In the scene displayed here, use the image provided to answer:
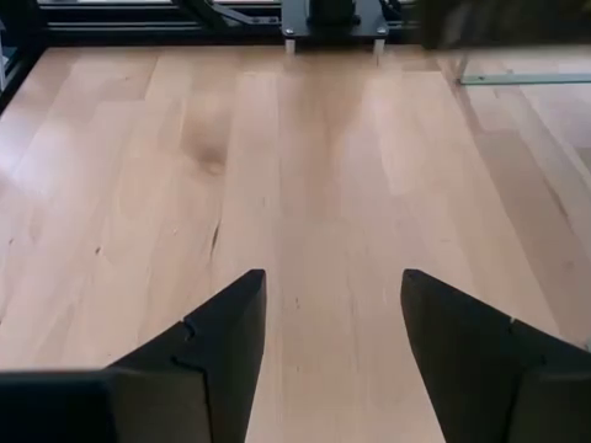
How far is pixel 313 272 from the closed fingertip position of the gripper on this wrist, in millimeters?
187

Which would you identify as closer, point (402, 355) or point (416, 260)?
point (402, 355)

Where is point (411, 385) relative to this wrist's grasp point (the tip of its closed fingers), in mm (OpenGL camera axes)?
(60, -84, -137)

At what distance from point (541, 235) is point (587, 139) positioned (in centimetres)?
14.7

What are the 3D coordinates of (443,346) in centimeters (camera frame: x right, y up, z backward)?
(3.1, -2.6, -8.2)

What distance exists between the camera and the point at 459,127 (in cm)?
39.6

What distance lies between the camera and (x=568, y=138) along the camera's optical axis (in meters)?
0.387

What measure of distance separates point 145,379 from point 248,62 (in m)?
0.472

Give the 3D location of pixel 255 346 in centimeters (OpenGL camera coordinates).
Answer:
(-0.9, -2.8, -8.9)

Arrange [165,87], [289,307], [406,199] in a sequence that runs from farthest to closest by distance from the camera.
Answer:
[165,87], [406,199], [289,307]

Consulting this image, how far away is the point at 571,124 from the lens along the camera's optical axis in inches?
15.72

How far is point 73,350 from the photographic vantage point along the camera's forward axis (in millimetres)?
260

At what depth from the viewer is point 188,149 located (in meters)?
0.376

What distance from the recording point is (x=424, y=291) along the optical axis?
91mm

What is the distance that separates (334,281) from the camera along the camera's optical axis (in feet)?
0.954

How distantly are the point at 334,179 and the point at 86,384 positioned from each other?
12.86 inches

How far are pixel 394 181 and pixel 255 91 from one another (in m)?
0.185

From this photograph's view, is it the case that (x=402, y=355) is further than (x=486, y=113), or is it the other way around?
(x=486, y=113)

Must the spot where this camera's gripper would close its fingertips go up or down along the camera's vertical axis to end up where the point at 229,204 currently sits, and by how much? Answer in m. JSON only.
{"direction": "up", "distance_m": 0.032}

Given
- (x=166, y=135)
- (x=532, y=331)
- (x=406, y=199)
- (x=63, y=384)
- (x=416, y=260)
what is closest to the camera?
(x=63, y=384)

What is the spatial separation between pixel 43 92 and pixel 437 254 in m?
0.431

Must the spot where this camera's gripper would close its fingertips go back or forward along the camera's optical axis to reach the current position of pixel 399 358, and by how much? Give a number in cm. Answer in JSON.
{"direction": "forward", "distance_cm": 14.7}

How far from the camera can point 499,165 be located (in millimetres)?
363

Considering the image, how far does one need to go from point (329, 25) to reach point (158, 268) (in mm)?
348

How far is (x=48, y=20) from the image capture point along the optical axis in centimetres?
48.1

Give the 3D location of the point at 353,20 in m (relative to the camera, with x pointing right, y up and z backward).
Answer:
(0.070, 0.240, -0.473)

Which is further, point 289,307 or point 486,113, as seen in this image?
point 486,113
